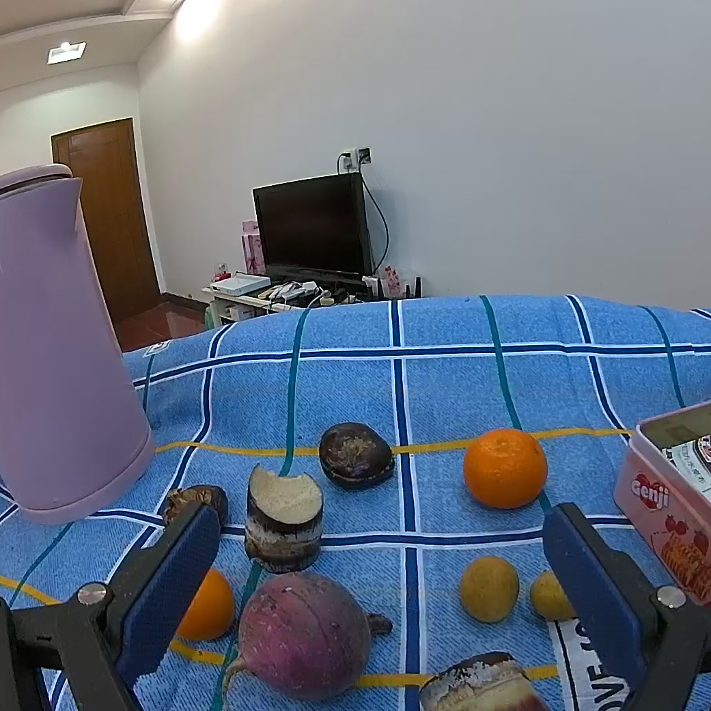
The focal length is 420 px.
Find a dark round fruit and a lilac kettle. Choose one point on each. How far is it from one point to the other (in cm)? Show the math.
Dark round fruit: at (356, 454), depth ≈ 27.2 cm
Lilac kettle: at (33, 355), depth ≈ 20.5 cm
Difference in the image plane ≈ 22.0 cm
Depth difference = 27.2 − 20.5 = 6.7 cm
Distance = √(difference in the image plane² + depth difference²) = √(22.0² + 6.7²) = 23.0 cm
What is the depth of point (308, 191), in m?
1.757
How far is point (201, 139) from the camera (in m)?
2.477
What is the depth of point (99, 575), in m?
0.200
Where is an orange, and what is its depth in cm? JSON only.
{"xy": [505, 468], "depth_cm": 22.6}
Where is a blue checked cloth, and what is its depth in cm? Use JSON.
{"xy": [443, 382], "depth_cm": 33.1}
